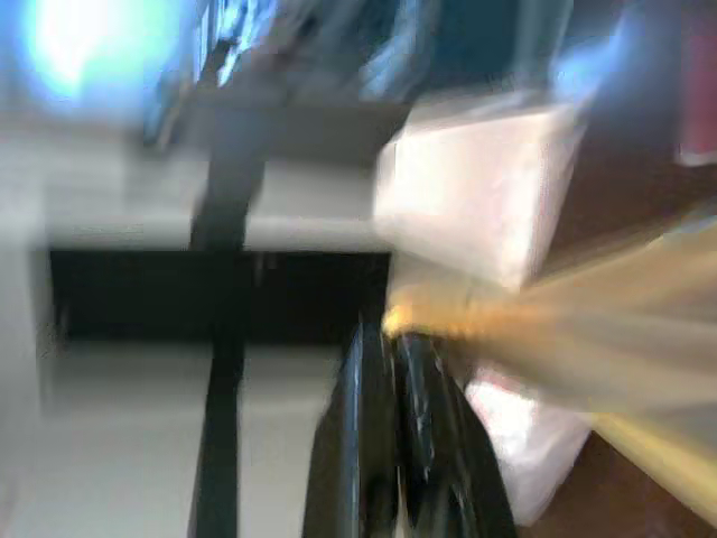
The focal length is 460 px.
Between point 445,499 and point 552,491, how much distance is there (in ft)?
2.012

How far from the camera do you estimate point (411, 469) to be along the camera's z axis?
71 millimetres

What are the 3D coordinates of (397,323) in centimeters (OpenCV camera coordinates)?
(0.8, 1.2, 9.7)

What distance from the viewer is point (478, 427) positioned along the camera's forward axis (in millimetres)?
76

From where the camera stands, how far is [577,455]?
0.549 meters

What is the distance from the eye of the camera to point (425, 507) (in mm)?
68

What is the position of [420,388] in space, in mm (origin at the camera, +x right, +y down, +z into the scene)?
(10, 21, 79)

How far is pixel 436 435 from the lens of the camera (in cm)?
7.3

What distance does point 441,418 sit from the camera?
75mm

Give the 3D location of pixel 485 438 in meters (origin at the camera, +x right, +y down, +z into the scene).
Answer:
(0.021, 0.028, 0.075)

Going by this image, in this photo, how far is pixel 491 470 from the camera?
7.0cm

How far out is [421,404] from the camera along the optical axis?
3.02 inches

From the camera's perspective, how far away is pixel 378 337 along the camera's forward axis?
9.4 cm
